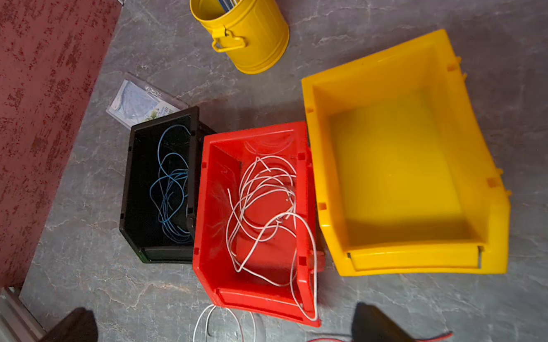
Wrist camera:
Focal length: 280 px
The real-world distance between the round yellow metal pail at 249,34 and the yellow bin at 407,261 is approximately 28 centimeters.
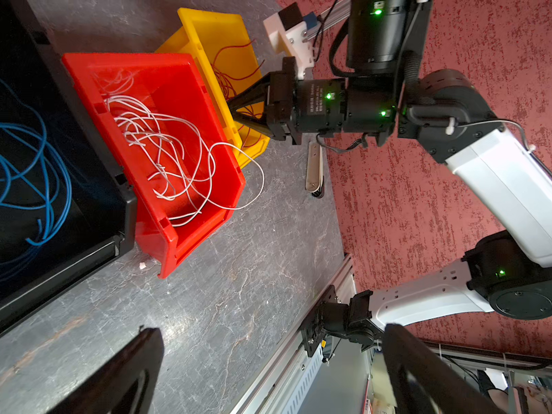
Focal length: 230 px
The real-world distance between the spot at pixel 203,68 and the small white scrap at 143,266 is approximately 21 centimeters.
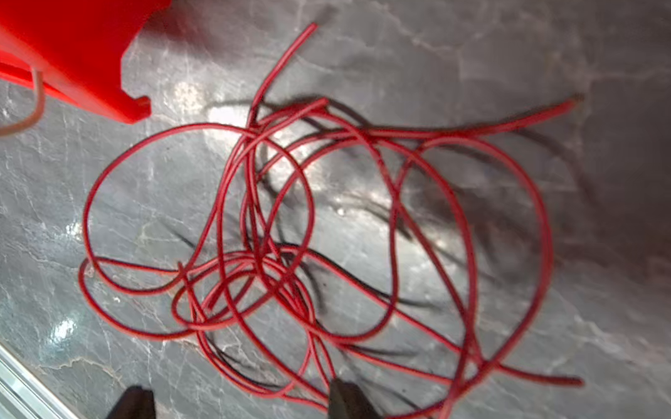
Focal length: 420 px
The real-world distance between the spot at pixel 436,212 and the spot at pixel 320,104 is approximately 4 centimeters.
